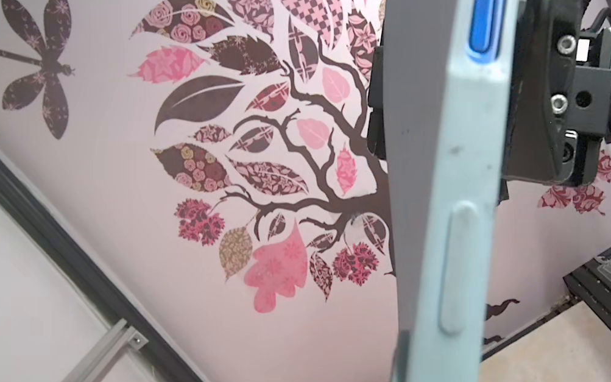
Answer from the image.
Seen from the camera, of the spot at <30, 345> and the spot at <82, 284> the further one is the spot at <82, 284>.
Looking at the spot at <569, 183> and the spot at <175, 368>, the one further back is the spot at <175, 368>.
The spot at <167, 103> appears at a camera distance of 750 mm.
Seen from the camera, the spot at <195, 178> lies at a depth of 778 mm.
